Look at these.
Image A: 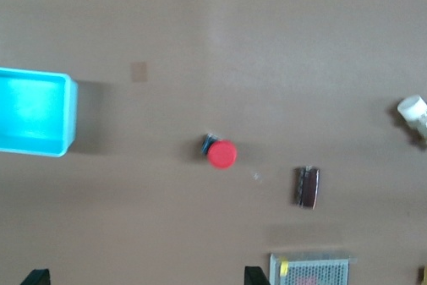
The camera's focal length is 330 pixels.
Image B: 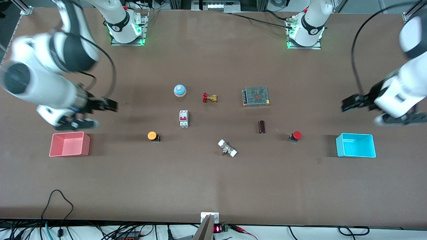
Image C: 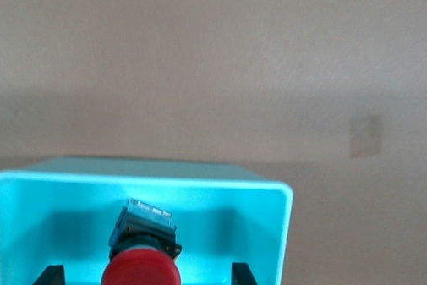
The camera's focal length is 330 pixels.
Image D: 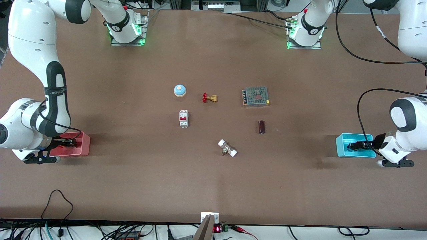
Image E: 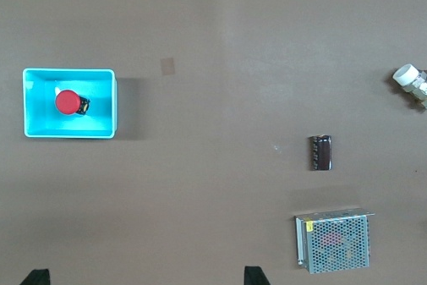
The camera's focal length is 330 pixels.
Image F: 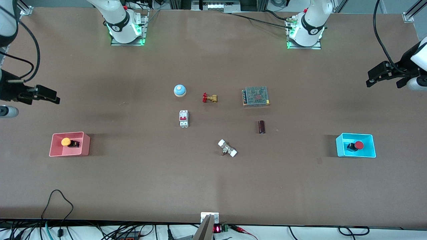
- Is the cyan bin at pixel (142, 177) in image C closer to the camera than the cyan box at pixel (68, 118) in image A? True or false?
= True
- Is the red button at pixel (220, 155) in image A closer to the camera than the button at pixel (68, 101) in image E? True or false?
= True
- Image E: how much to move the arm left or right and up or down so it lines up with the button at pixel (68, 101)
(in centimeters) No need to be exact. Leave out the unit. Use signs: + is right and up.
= [-15, 11]
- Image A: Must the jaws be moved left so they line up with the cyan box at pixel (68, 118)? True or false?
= True
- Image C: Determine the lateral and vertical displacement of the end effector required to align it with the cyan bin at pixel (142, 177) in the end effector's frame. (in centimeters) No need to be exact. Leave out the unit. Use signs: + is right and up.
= [0, 5]
